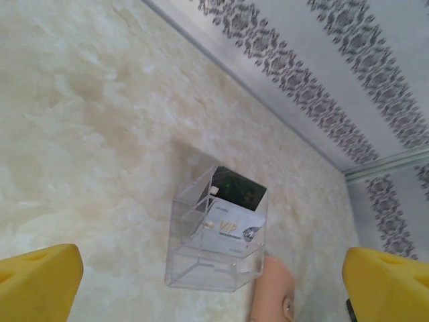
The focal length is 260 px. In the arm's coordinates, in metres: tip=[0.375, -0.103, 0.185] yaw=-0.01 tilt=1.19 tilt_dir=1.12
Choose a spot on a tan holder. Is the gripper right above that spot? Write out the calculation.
Tan holder: pixel (271, 295)
Where the gripper would land: (47, 289)
Gap right in the image ≈ 0.258 m
Gap up in the image ≈ 0.010 m (as if seen from straight overhead; perspective puts the point's pixel below the landing spot)
Image right, in the arm's axes = (cos(yaw), sin(yaw)) = (cos(-0.01), sin(-0.01)) = (1.000, -0.010)
Image up, in the arm's axes = (-sin(yaw), cos(yaw)) = (0.010, 1.000)
Move = gap right × image right + gap up × image up = 0.258 × (1.000, -0.010) + 0.010 × (0.010, 1.000) = (0.258, 0.007) m
Goal = tip + move = (0.375, -0.103) + (0.258, 0.007) = (0.633, -0.096) m
Distance to move = √(0.258² + 0.007²) = 0.258 m
Lined up (within 0.02 m)? 0.258 ≥ 0.02, so no
